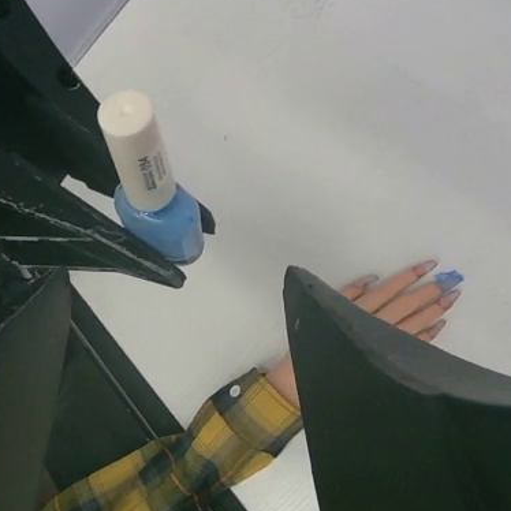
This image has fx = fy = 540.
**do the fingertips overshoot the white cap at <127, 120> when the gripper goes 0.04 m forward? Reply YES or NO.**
YES.

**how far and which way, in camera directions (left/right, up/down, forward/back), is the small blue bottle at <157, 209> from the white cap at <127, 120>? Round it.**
Right by 0.01 m, down by 0.02 m, forward by 0.04 m.

